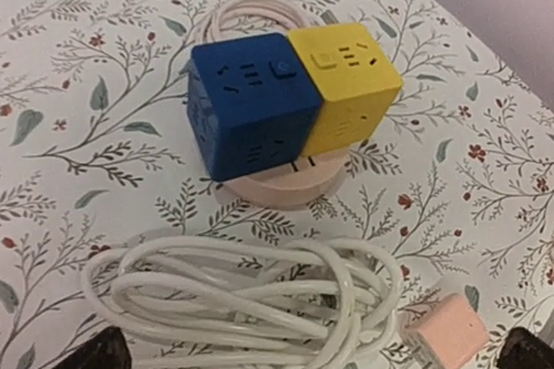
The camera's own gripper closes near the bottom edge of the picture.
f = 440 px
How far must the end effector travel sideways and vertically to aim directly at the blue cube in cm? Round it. Jog 3 cm left and 1 cm up.
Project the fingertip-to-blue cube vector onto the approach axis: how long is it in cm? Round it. The blue cube: 15 cm.
